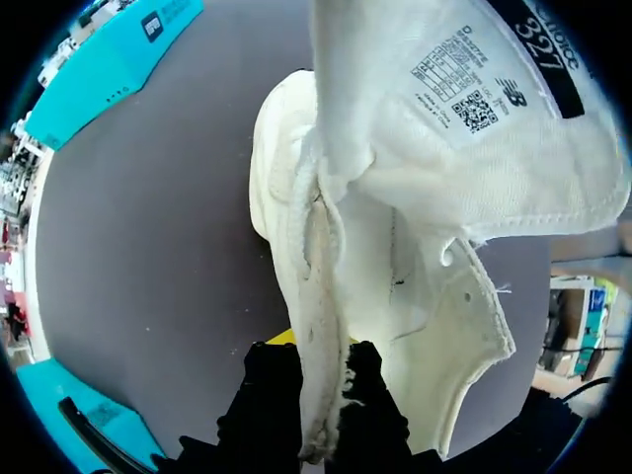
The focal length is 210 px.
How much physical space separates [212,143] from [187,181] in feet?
0.130

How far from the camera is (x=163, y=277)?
0.446 feet

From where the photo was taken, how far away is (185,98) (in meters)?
0.156

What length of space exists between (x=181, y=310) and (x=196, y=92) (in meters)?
0.221

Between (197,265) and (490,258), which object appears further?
(490,258)

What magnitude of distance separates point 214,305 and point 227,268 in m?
0.031

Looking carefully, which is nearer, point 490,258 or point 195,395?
point 195,395

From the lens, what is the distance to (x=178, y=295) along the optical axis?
13.6cm

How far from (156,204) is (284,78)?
0.176 m

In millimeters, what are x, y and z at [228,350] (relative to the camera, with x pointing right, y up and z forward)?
(-65, -82, 135)

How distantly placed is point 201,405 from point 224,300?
11.1 centimetres

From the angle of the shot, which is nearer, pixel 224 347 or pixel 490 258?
pixel 224 347

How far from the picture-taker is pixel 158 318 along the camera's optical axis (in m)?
0.131

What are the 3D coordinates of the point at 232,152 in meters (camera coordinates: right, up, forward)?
(-0.067, 0.074, 0.153)

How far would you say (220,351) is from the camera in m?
0.134

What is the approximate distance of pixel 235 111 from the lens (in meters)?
0.158

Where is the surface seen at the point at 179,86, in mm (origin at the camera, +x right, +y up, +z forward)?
(-161, 186, 157)

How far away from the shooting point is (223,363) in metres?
0.133

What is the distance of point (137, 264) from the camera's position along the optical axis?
134 millimetres

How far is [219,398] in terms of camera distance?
128 mm

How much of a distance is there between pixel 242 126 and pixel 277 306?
15.2 centimetres
